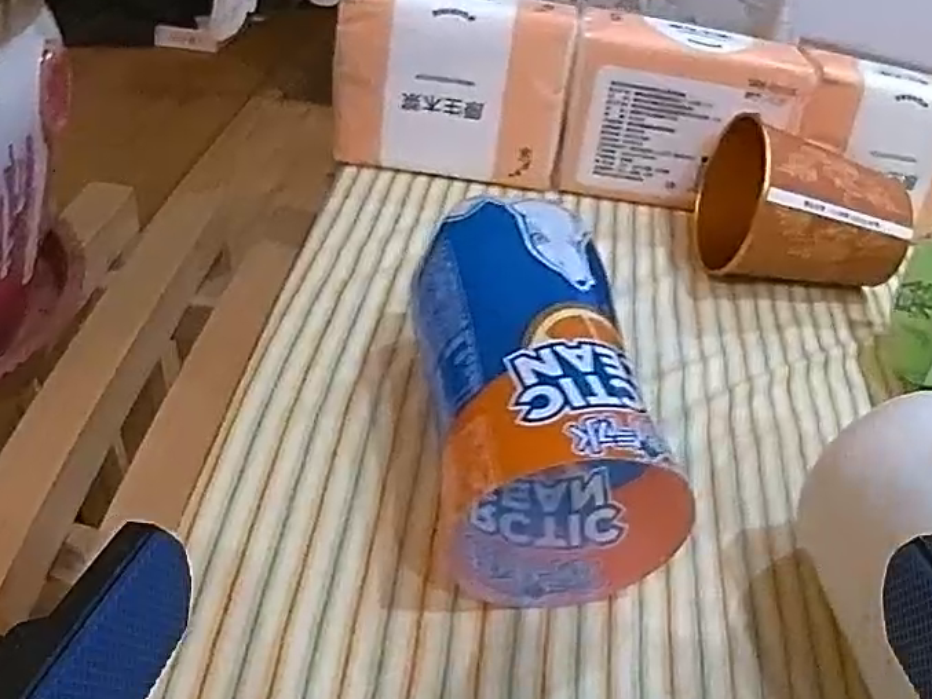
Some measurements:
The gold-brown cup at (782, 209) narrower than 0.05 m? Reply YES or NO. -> NO
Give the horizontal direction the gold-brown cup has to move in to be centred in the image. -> left
